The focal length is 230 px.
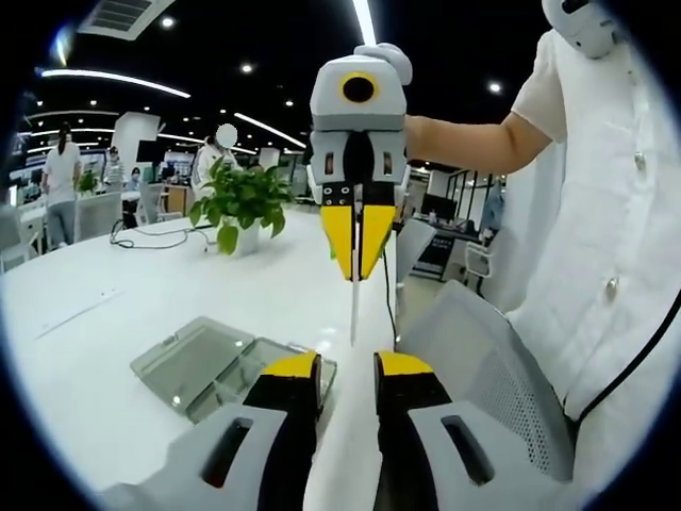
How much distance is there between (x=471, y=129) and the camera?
25.2 centimetres

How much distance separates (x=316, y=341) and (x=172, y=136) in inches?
236.29

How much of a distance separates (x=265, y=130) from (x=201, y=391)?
5.661 metres

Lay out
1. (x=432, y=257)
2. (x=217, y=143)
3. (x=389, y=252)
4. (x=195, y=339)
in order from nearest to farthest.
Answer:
(x=195, y=339)
(x=389, y=252)
(x=217, y=143)
(x=432, y=257)

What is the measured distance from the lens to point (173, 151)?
368.6cm

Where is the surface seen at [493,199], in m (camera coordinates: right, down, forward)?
(1.861, -0.693, 2.333)

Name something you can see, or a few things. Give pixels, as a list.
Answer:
- ceiling strips [364, 19]

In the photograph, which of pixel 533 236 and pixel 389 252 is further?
pixel 533 236

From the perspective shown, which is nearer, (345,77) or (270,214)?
(345,77)

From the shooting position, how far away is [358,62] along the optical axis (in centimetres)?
11.5

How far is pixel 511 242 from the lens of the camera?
6.424 feet

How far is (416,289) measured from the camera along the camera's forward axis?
2504 millimetres

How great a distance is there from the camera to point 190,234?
79.6 centimetres

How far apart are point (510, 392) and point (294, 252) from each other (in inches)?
30.28

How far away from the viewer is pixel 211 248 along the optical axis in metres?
0.689

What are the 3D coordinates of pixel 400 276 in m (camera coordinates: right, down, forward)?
(0.293, 0.116, 1.174)

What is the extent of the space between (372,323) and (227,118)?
5563 mm

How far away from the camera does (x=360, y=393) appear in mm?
265
